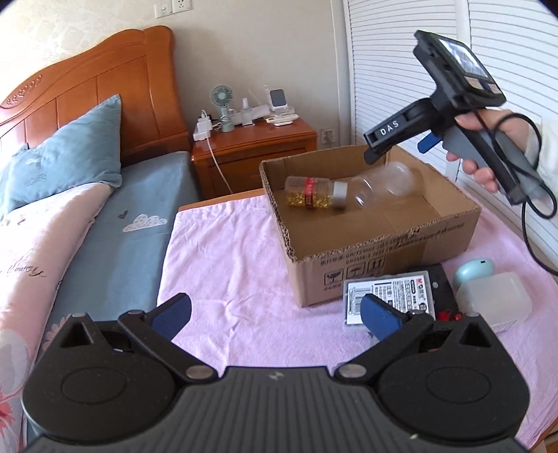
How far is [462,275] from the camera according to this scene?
228 millimetres

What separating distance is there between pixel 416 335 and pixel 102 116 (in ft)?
3.72

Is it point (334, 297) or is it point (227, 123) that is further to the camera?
point (227, 123)

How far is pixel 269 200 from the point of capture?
326 millimetres

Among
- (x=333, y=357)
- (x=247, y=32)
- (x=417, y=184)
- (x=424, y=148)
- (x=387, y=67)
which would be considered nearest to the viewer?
(x=333, y=357)

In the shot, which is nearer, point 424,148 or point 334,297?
point 334,297

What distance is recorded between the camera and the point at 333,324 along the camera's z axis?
0.832 feet

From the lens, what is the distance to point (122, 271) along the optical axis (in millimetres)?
479

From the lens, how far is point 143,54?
0.79 meters

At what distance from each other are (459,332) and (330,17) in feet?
4.64

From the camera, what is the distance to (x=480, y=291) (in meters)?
0.20

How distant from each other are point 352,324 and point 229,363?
0.12 m

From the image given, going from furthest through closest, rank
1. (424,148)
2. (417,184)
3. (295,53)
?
(295,53) > (417,184) > (424,148)

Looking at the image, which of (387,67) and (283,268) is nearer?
(283,268)

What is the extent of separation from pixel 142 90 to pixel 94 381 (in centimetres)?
113.2

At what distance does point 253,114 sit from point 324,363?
3.560ft

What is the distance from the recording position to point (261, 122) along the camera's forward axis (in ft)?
3.49

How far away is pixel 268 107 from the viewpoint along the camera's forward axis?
1093 millimetres

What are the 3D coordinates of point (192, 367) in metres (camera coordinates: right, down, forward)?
(-0.023, 0.037, 0.062)

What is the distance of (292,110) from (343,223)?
0.92 m

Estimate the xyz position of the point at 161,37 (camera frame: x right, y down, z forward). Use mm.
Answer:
(-477, -822, 773)

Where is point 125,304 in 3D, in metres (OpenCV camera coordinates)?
(-0.277, 0.129, 0.409)

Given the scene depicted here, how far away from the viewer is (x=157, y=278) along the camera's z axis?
18.15 inches
